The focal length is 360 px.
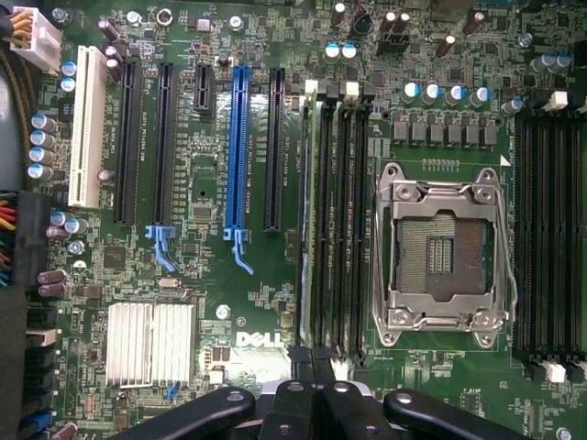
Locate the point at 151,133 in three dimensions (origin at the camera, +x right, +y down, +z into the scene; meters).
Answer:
(-0.081, -0.052, 0.206)

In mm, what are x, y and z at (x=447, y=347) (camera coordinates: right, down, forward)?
(89, 71, 206)

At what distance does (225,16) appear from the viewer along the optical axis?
0.210 meters

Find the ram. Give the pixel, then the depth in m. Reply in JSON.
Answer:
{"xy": [309, 210], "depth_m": 0.204}

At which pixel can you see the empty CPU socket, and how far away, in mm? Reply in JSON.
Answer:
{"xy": [446, 247], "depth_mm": 205}

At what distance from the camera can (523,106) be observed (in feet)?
0.688

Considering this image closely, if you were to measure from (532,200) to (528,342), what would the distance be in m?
0.082

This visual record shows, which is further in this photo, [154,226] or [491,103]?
[491,103]

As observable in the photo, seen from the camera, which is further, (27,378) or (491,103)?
(491,103)

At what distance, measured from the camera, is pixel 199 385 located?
0.201 m

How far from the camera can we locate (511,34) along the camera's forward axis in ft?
0.706

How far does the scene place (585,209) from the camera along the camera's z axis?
21.2 centimetres

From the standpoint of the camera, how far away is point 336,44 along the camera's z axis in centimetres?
21.1

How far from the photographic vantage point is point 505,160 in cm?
21.2

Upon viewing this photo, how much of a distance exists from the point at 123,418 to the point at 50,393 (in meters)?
0.042

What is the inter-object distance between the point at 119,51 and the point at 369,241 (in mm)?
180

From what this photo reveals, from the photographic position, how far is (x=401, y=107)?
0.211 m

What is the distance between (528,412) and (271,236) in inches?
7.08
